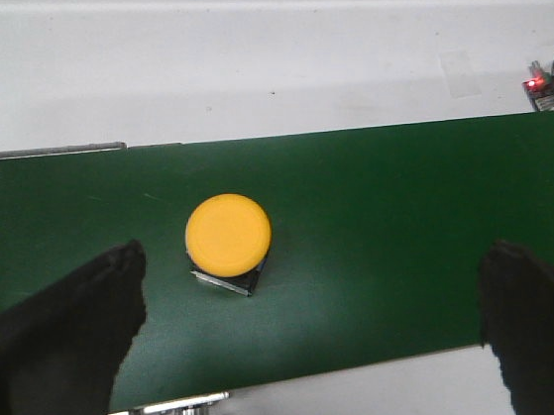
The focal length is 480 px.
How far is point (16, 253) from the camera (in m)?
0.272
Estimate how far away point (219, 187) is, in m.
0.301
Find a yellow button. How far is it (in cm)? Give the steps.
Pixel: (228, 232)
Opposite edges: (185, 235), (271, 235)
Span in pixels = 271 - 185 = 86 px
True span ~ 4.2 cm
Distance from the camera = focal length * true span / span in pixels = 480 * 4.2 / 86 = 23.4 cm
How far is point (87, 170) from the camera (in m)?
0.292
